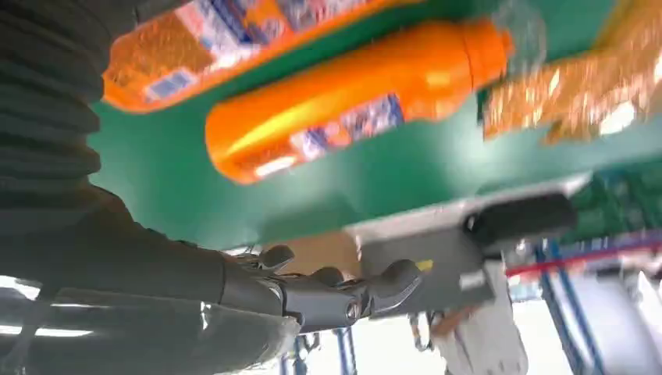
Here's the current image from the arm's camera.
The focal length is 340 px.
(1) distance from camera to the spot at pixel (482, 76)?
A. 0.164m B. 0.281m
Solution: B
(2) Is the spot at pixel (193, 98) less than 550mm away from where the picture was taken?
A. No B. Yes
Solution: B
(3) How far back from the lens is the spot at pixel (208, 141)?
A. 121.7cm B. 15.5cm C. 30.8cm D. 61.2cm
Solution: C
